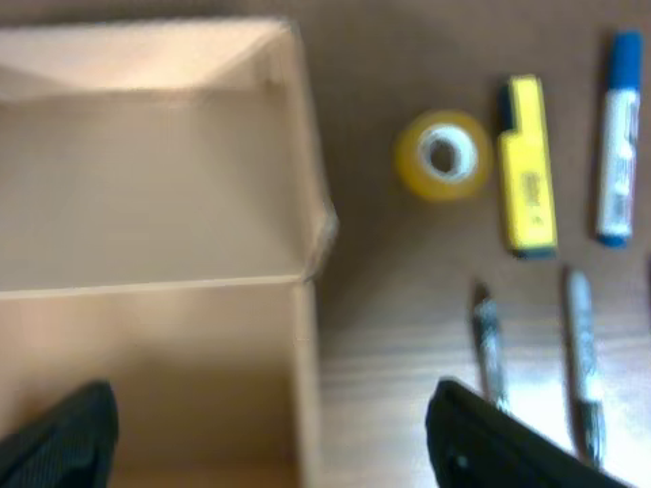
tool tip to the box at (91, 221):
6.2 inches
end effector tip to the blue-capped marker at (624, 82) distance:
12.8 inches
end effector tip to the yellow highlighter distance:
10.2 inches
the yellow tape roll left or right of hand:
right
end effector to the yellow tape roll axial:
8.8 inches
